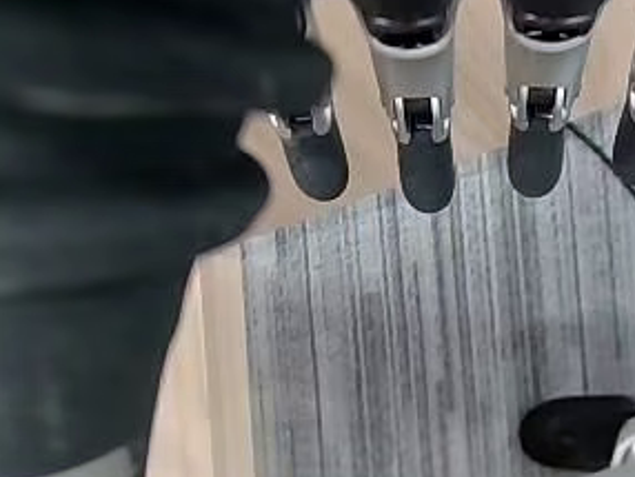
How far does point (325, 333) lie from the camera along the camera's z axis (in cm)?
68.9

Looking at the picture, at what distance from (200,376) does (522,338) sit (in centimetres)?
29.9

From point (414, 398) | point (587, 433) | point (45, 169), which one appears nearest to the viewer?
point (45, 169)

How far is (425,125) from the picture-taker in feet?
0.538

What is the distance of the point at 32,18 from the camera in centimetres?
5.4

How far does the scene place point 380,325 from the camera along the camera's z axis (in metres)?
0.668

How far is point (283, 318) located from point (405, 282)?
5.19 inches

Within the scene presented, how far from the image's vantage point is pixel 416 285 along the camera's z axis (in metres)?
0.661

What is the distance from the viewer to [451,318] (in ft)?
2.105

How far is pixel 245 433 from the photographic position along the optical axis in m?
0.686

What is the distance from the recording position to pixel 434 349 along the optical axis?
2.111 feet

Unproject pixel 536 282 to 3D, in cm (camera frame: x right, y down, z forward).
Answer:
(19.8, 3.9, 61.7)

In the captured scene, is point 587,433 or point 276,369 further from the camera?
point 276,369

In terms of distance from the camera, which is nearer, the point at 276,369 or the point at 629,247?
the point at 629,247

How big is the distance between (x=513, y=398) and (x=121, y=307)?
592 mm

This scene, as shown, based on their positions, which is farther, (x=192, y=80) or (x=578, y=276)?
(x=578, y=276)

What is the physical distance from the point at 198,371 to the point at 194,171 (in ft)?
2.004

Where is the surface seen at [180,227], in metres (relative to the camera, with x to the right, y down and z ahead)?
(-0.012, -0.001, 0.065)

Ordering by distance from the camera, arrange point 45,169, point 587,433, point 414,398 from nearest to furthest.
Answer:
point 45,169 < point 587,433 < point 414,398

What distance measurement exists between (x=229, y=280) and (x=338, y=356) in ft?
0.433

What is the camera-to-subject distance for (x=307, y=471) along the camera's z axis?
671 mm

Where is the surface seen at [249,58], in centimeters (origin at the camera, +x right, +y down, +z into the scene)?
(-0.6, -1.5, 6.6)
